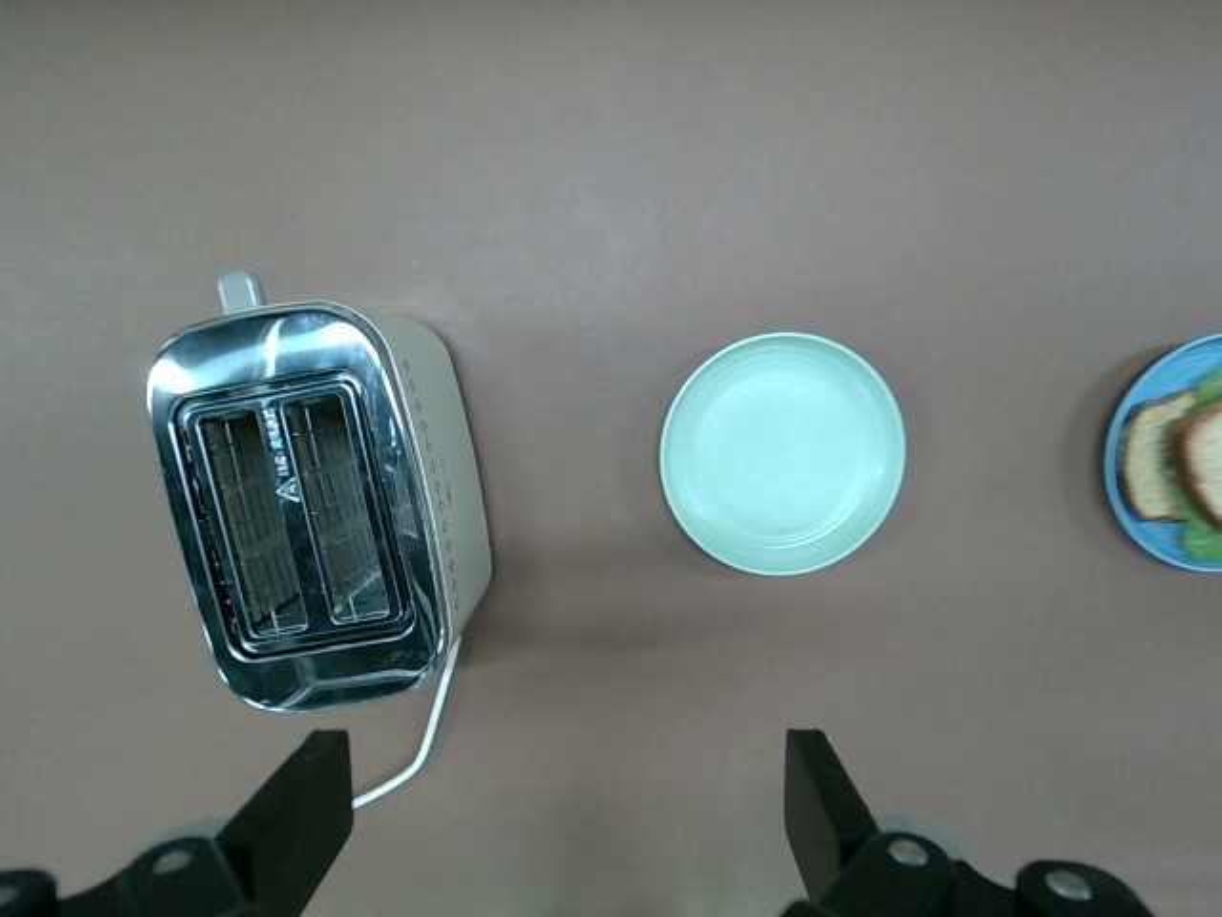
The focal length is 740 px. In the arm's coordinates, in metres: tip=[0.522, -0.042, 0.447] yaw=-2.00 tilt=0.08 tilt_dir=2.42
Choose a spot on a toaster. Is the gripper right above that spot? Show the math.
Toaster: at (312, 434)
Where the gripper would land: (618, 448)
Offset right in the picture ≈ -0.187 m
Offset up in the picture ≈ 0.036 m
Picture right, in the arm's axes = (cos(yaw), sin(yaw)) = (cos(-2.00), sin(-2.00)) = (-0.416, -0.909)
Picture up, in the arm's axes = (-sin(yaw), cos(yaw)) = (0.909, -0.416)
Move = offset right * picture right + offset up * picture up = -0.187 * (-0.416, -0.909) + 0.036 * (0.909, -0.416) = (0.111, 0.155) m
Target = tip + move = (0.522, -0.042) + (0.111, 0.155) = (0.633, 0.113) m
Length of the move = sqrt(0.111^2 + 0.155^2) = 0.191 m
Lined up (within 0.02 m)? 0.191 >= 0.02, so no
